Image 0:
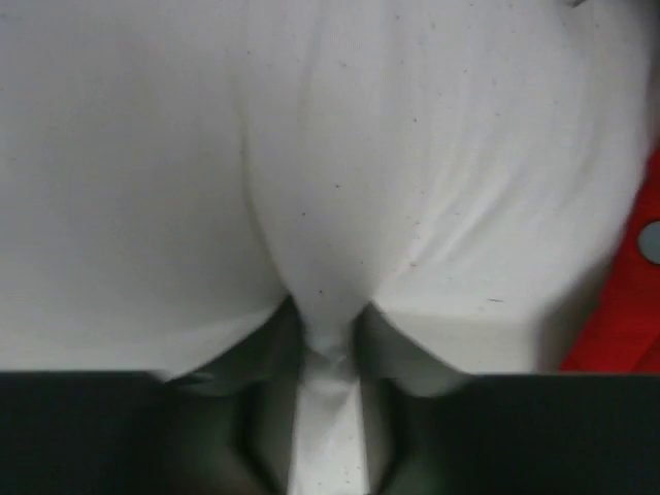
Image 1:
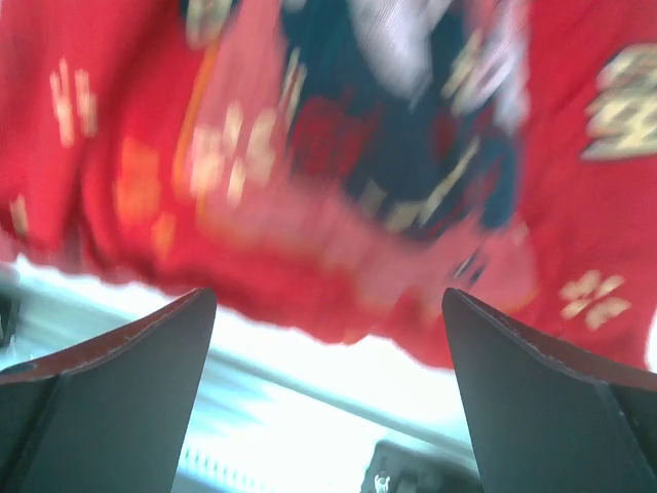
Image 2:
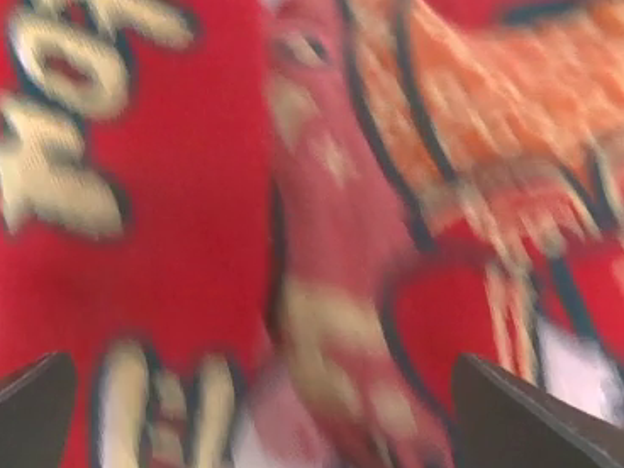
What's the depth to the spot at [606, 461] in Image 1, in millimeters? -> 63
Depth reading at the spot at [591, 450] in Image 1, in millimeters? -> 65
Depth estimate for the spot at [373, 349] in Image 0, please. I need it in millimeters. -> 94
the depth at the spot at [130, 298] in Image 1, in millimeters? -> 405
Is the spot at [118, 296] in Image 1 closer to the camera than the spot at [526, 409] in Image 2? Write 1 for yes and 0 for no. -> 0
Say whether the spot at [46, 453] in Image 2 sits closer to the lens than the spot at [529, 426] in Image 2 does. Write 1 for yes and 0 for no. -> 0
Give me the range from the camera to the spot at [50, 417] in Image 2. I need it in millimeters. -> 128
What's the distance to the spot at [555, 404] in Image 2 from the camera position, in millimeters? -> 110
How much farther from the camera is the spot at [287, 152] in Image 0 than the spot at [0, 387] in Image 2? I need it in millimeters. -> 52
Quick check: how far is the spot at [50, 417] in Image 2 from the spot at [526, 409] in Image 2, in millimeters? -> 91
